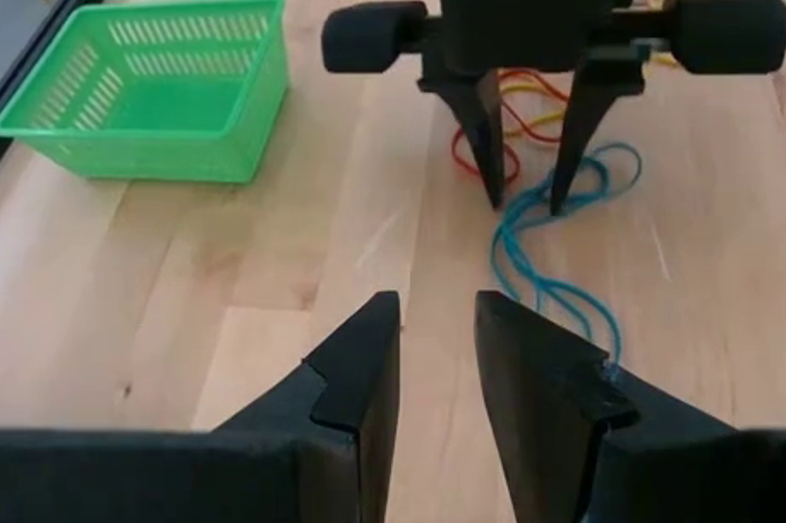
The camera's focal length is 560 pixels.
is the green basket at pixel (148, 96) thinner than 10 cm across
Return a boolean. False
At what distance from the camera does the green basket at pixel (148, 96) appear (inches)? 15.3
